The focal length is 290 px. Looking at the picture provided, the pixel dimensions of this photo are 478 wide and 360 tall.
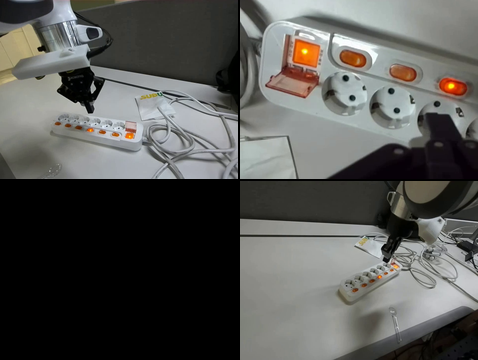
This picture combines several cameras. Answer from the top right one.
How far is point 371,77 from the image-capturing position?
0.236 metres

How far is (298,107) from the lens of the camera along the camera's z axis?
254 mm

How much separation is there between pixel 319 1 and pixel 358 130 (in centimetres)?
12.9

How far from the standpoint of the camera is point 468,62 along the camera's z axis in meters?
0.252

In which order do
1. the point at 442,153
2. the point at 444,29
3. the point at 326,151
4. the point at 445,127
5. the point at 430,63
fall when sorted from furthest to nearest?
the point at 326,151 > the point at 444,29 > the point at 430,63 > the point at 445,127 > the point at 442,153

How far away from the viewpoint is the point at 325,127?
303 millimetres

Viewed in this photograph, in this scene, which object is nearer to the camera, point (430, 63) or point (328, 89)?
point (430, 63)

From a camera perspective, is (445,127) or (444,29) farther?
(444,29)

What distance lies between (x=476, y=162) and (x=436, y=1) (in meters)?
0.171

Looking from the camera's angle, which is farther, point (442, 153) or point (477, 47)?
point (477, 47)

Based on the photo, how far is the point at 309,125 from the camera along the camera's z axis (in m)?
0.306

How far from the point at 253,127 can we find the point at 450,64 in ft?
0.717

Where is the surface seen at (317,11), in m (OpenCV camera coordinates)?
(-0.037, -0.070, 0.268)

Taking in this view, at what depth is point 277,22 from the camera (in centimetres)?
23.7

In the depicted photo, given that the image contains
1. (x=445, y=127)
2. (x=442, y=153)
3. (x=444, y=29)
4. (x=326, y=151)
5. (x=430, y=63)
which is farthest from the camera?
(x=326, y=151)

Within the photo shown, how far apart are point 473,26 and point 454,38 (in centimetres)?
1.8

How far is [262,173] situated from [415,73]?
0.697 feet

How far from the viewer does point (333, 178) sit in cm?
10.3

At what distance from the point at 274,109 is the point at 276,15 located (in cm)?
9.5

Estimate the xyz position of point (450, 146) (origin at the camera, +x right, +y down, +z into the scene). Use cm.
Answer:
(4.0, 2.5, 12.3)

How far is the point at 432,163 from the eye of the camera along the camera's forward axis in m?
0.104

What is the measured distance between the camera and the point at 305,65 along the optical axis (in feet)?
0.815

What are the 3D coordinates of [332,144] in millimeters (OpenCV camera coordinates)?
(-28, 58, 308)
